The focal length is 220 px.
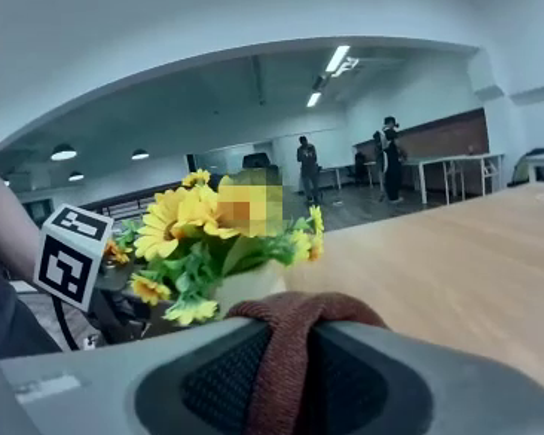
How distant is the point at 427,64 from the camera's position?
2.829 meters

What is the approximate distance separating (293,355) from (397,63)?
5142mm

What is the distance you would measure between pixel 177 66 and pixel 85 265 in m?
2.351

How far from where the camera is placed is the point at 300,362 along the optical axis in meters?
0.086

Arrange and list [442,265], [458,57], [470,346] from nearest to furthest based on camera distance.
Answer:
[470,346] < [442,265] < [458,57]

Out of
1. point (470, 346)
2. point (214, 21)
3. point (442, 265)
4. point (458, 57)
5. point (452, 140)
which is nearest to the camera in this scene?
point (470, 346)

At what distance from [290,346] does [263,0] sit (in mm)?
2607

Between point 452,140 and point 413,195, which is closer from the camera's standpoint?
point 452,140

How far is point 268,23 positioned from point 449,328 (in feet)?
8.001

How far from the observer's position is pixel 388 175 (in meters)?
3.755

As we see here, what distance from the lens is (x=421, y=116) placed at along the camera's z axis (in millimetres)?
3419

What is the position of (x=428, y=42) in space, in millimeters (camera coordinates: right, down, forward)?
(1686, -1911, 1696)

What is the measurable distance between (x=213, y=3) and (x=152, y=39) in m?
0.683

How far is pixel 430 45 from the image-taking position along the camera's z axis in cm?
176.0

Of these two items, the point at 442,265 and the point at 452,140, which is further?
the point at 452,140

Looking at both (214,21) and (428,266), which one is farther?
(214,21)

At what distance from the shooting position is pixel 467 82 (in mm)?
2200

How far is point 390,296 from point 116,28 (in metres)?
3.044

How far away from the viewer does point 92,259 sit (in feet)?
0.572

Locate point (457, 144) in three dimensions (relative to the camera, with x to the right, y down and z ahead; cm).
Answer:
(295.7, -114.4, 281.3)

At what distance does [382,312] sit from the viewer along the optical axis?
9.20 inches

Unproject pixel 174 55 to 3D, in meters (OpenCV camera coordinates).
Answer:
(-0.940, -1.489, 1.734)

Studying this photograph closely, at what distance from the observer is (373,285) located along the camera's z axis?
29.1 centimetres
